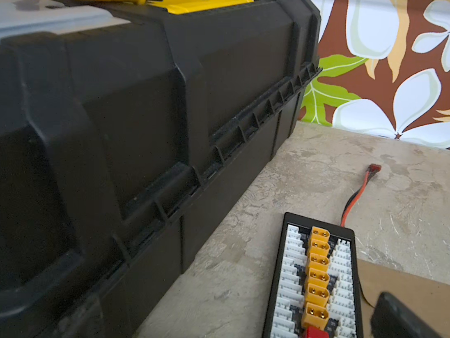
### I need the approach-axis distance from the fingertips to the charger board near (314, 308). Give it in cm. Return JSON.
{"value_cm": 6.4}

